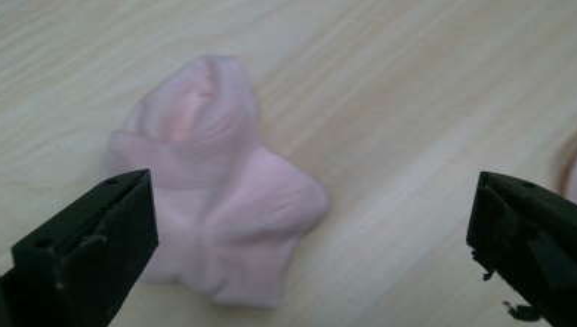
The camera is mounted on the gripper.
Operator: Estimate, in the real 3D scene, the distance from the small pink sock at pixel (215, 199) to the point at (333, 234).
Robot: distance from the small pink sock at pixel (215, 199) to the point at (333, 234) is roughly 59 millimetres
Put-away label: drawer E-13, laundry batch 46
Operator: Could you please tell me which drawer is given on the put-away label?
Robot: The label gives drawer E-13.
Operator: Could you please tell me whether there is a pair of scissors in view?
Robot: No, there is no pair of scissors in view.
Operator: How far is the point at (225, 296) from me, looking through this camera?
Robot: Judging by eye, the point at (225, 296) is 145 millimetres from the camera.
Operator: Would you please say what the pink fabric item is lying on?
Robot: A light wood-grain surface
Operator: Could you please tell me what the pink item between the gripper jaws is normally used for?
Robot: Wearing on a foot
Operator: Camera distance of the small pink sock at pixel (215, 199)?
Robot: The small pink sock at pixel (215, 199) is at a depth of 149 millimetres.
